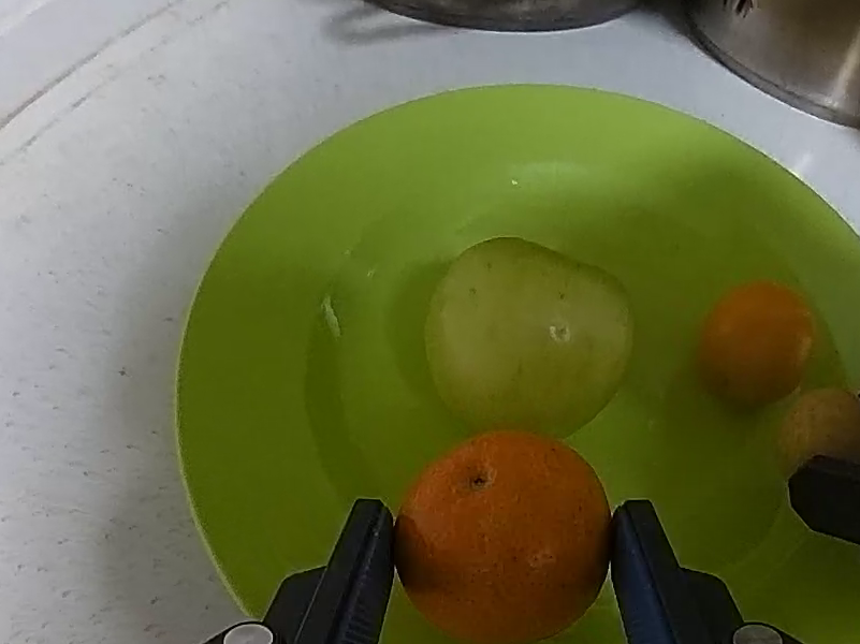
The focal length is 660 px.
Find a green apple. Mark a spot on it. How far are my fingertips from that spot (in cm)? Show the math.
Where the fingertips would meet: at (500, 519), depth ≈ 13.1 cm
Green apple: at (526, 335), depth ≈ 14.1 cm
Forward = object depth − fingertip depth = 14.1 − 13.1 = 1.0 cm
Right of the fingertips ≈ 0.6 cm
Down from the fingertips ≈ -3.7 cm
Straight-line distance = √(forward² + right² + down²) = √(1.0² + 0.6² + (-3.7)²) = 3.9 cm
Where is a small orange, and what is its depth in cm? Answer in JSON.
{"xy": [757, 340], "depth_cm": 16.4}
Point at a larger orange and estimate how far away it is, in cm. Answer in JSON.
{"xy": [499, 587], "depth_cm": 10.5}
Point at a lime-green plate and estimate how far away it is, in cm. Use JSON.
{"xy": [252, 308], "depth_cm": 17.1}
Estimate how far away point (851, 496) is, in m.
0.119
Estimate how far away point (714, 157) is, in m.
0.223
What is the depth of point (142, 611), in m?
0.139
